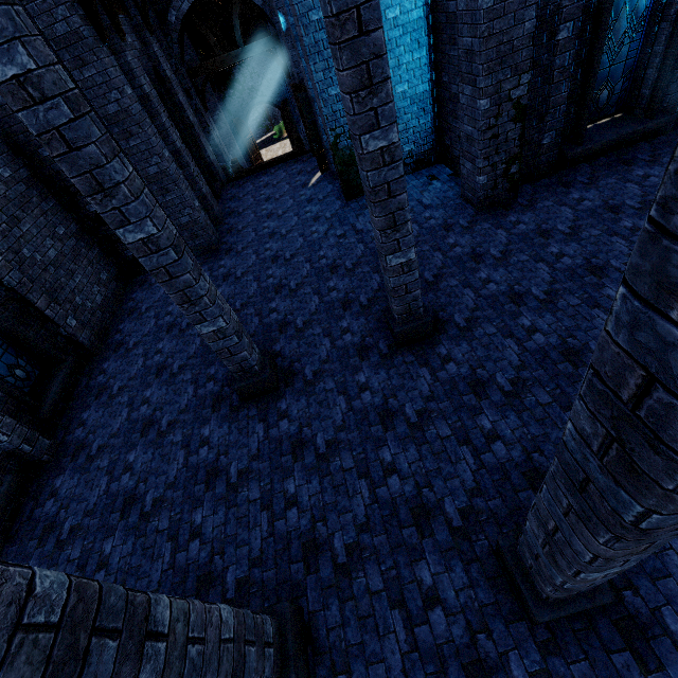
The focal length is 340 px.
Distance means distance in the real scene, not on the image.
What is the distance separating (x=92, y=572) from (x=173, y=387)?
330 cm

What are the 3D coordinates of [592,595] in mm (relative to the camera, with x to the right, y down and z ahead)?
(2285, 2313, 3053)

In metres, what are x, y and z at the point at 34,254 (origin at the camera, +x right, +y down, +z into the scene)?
(-7.26, -2.01, 8.09)

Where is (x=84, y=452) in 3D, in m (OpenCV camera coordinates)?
(-5.02, 2.24, 6.68)

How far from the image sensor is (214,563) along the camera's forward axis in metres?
4.62

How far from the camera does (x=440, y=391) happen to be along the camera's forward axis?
17.8ft

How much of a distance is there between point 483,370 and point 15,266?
993 centimetres

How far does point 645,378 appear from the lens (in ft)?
3.37

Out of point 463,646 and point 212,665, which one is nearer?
point 212,665

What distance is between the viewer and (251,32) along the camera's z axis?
2134cm

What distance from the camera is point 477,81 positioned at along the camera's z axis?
6.70 m

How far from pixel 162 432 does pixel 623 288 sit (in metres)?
7.16

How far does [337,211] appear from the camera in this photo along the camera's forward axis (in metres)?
10.7

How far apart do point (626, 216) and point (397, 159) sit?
594 centimetres

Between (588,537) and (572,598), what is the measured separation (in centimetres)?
199

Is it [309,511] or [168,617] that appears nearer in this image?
[168,617]

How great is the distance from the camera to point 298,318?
7.65m

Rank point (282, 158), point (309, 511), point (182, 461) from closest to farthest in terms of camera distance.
point (309, 511), point (182, 461), point (282, 158)

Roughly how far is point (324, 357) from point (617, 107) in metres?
9.45

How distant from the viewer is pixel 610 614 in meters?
3.30

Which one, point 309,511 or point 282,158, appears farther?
point 282,158

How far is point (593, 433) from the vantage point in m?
1.40

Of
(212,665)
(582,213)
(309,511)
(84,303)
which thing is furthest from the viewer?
(84,303)
